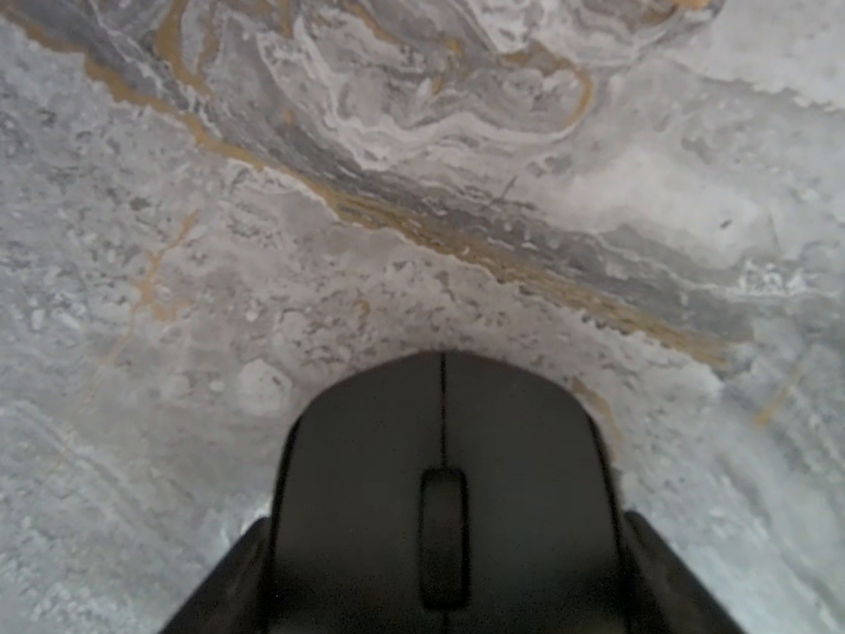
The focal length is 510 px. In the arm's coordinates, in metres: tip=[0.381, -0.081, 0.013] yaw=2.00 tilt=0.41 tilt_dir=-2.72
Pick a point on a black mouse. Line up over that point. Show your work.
Black mouse: at (371, 556)
Going straight down, the gripper lands at: (447, 527)
Offset right in the image ≈ -0.011 m
Offset up in the image ≈ 0.009 m, after correcting for the viewing angle (in raw pixels, the point is below the landing spot)
Image right, in the arm's axes = (cos(yaw), sin(yaw)) = (cos(2.00), sin(2.00)) = (-0.416, 0.909)
Image up, in the arm's axes = (-sin(yaw), cos(yaw)) = (-0.909, -0.416)
Move = offset right × image right + offset up × image up = -0.011 × (-0.416, 0.909) + 0.009 × (-0.909, -0.416) = (-0.004, -0.014) m
Goal = tip + move = (0.381, -0.081) + (-0.004, -0.014) = (0.377, -0.095) m
Length of the move = √((-0.004)² + (-0.014)²) = 0.015 m
Lined up before the move (within 0.02 m)? 0.015 < 0.02, so yes
